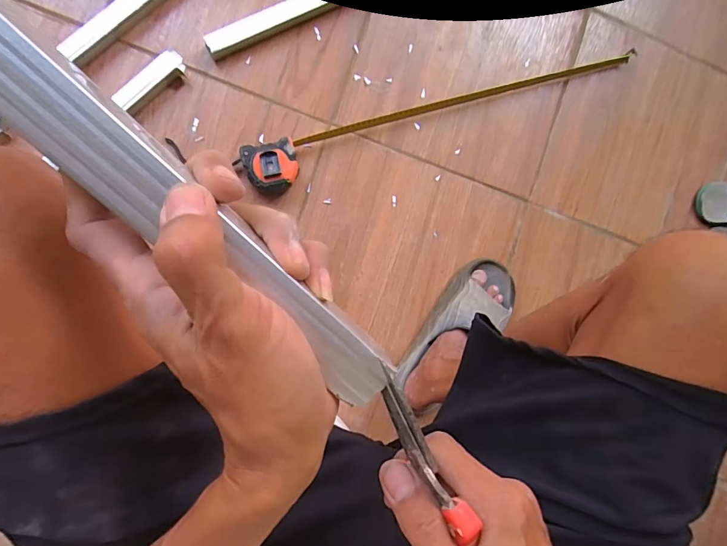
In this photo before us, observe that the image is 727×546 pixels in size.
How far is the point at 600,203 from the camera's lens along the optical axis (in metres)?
0.84

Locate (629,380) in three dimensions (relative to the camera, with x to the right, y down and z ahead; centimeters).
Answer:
(18.8, 7.6, 30.5)

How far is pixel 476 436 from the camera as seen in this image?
15.45 inches

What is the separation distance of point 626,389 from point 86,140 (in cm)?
35.6

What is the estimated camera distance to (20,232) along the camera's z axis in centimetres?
18.1

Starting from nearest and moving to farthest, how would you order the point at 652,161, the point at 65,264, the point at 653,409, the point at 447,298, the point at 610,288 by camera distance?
the point at 65,264
the point at 653,409
the point at 610,288
the point at 447,298
the point at 652,161

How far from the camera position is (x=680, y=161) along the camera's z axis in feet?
2.85

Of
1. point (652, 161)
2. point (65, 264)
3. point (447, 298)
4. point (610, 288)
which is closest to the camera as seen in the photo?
point (65, 264)

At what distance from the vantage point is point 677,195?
2.858 ft

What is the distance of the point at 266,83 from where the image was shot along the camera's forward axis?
0.71m

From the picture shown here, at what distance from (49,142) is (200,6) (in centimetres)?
68.0

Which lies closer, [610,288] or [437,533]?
[437,533]

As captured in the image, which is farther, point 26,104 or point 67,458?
point 67,458

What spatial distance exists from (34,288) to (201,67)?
0.63 metres

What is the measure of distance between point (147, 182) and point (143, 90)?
0.60 meters

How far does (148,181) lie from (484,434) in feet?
1.15

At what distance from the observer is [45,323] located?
7.67 inches

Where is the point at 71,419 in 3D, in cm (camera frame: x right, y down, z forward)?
(-15.1, 7.6, 21.1)

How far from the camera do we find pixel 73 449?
21.6cm

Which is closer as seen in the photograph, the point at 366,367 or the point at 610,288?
the point at 366,367

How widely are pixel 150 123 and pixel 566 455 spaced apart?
0.73m

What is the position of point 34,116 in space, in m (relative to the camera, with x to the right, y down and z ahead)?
(-0.119, -0.057, 0.147)

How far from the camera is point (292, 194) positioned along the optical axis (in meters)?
0.72
